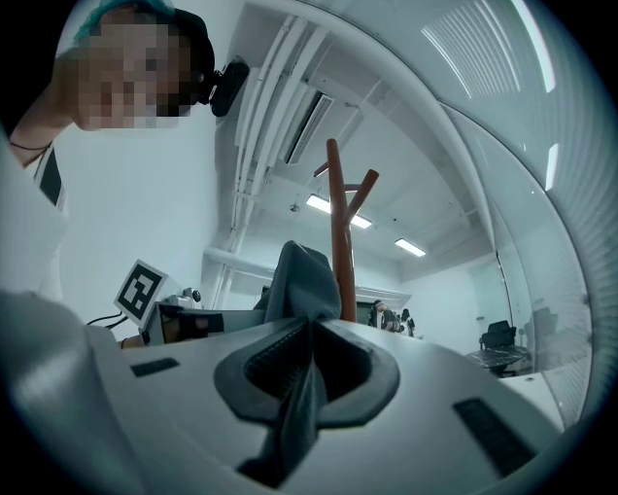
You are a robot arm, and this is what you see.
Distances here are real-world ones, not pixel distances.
[INFO] the spot at pixel [205, 278] / the spot at pixel [301, 210] distance: 7.3 ft
[INFO] pole (x, y): [339, 229]
[INFO] distance camera to the spot at pixel [175, 249]: 4.0 ft
